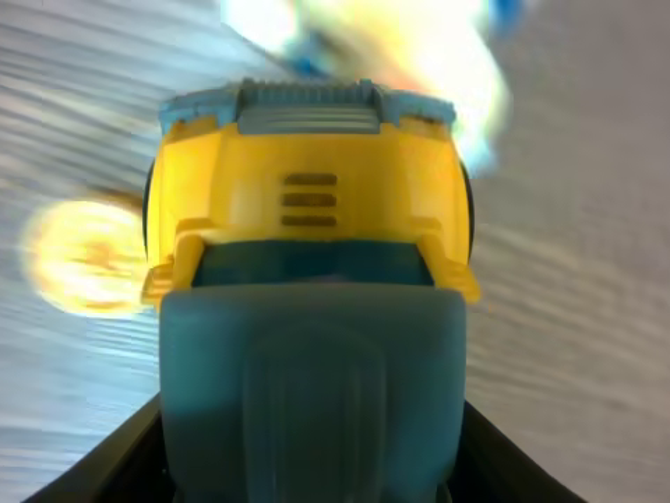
[request] Would you say the point at (572, 295) is behind the point at (240, 271), depth-wise, from the camera's view? Write 1 for yes and 0 for no.
[reply] 1
[request] Would you say the point at (381, 246) is behind the point at (489, 187), depth-wise, from the camera's view? Write 1 for yes and 0 for no.
[reply] 0
[request] Would you say the point at (321, 143) is behind the point at (38, 159), depth-wise, from the camera's view? Write 1 for yes and 0 for no.
[reply] 0
